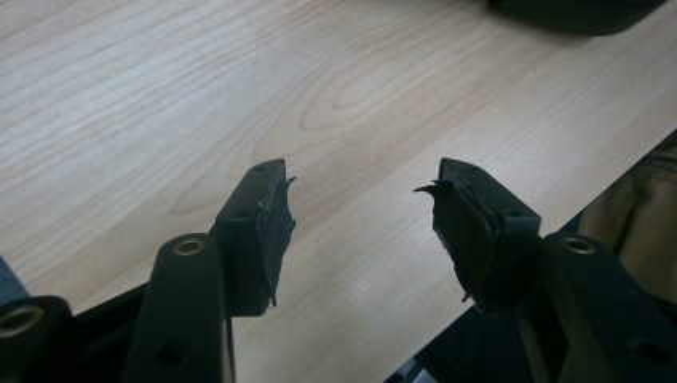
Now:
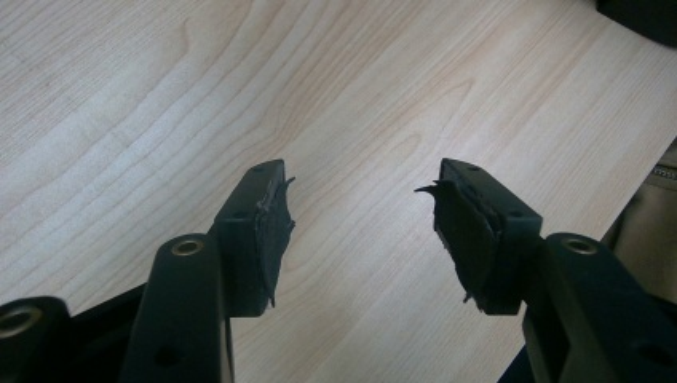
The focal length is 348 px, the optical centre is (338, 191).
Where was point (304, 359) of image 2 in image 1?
[336, 194]
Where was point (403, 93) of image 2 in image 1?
out of view
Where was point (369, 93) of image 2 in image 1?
out of view
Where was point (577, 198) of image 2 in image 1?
[623, 114]
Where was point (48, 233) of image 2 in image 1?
[123, 20]
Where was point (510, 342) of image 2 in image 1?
hidden
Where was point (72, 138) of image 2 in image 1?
out of view
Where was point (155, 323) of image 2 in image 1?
on the gripper
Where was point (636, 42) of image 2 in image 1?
out of view
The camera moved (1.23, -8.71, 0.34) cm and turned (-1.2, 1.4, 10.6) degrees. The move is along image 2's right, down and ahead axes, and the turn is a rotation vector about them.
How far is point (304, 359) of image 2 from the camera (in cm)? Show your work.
Same point in image 1: (336, 194)
Lens distortion: small
Corrected for the turn = (336, 194) rotated by (1.2, -1.4, -10.6) degrees = (327, 188)
Parallax in y = 188 - 359 = -171 px
Pixels from centre = 188 - 191 = -3 px
Depth = (focal length * move down - pixels from centre * move ahead) / parallax = (348 * (-8.71) - (-3) * 0.34) / (-171) = (-3031.08 - (-1.02)) / (-171) = -3030.06 / (-171) = 17.7 cm
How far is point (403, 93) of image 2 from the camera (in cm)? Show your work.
Same point in image 1: out of view, so can't triangulate
Depth by eye ≈ 19.8 cm
